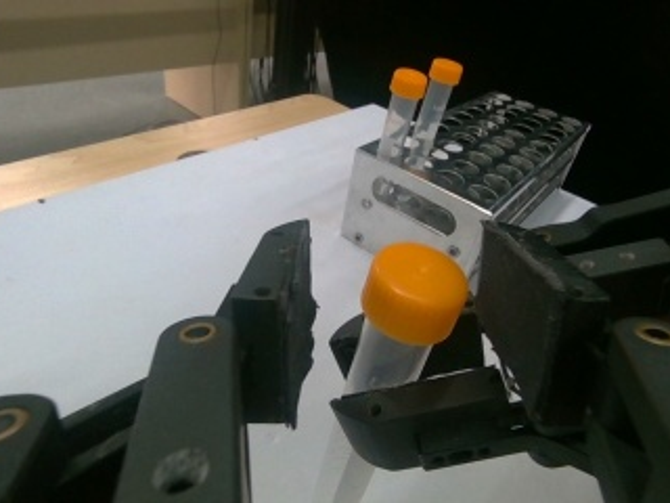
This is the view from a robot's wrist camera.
The physical width of the orange cap at x=415, y=283 comes out to 2.0 cm.
The estimated depth of the orange cap at x=415, y=283 from the camera is 9.0 cm.
